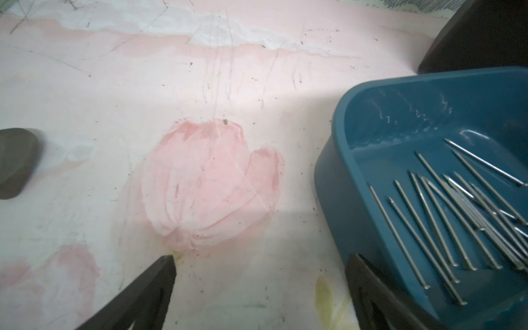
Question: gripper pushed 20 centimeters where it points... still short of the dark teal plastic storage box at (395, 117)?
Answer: No

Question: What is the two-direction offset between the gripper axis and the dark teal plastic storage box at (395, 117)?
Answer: 0.109 meters right, 0.050 meters up

